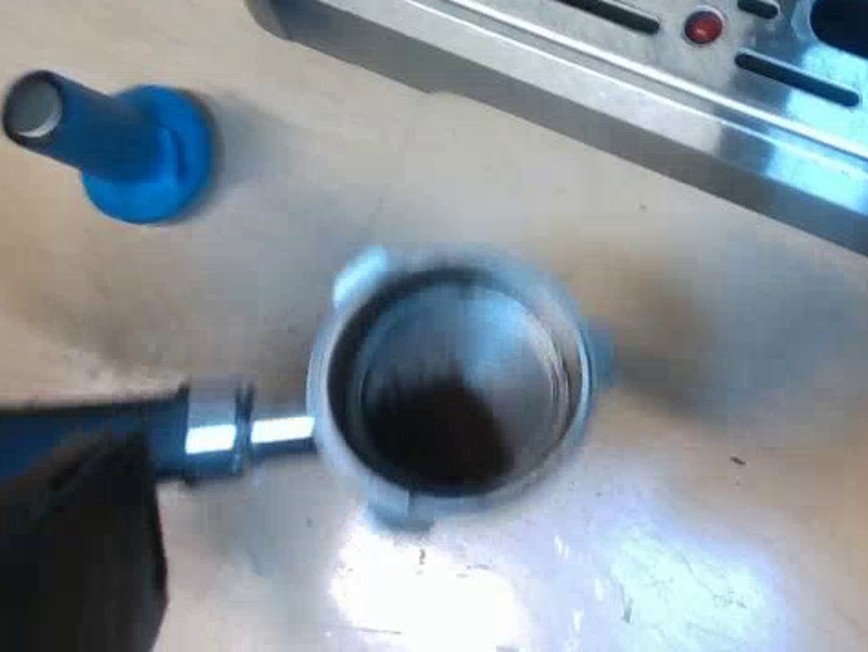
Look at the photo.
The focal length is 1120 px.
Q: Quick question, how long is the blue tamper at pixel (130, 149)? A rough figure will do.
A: 7cm.
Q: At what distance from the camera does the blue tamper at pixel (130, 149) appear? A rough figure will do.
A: 38cm.
